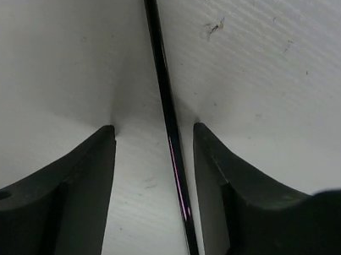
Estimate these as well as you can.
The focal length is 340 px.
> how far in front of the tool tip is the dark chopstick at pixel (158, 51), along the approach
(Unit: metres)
Roughly 0.014 metres.
